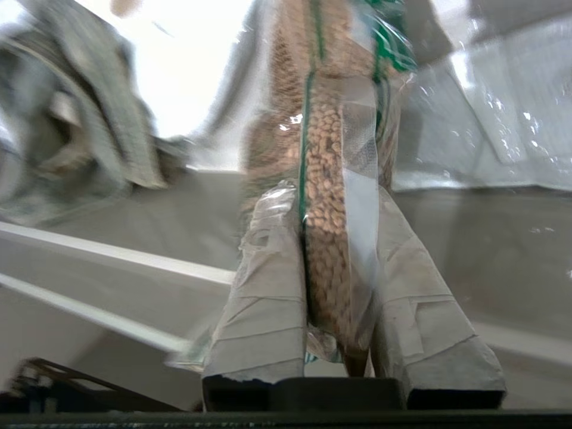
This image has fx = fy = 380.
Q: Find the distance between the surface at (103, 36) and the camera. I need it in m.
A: Its depth is about 0.374 m.
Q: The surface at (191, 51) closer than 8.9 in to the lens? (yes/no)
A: no
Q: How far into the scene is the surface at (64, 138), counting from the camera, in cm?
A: 45.2 cm or so.
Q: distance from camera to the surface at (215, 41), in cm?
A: 32.4 cm from the camera.
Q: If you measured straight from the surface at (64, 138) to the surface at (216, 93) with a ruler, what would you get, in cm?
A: About 21.9 cm apart.
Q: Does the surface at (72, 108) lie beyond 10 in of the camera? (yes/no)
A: yes
